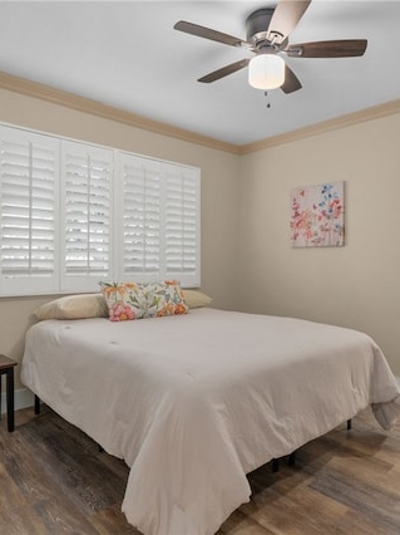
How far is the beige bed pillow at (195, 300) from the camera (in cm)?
364.5
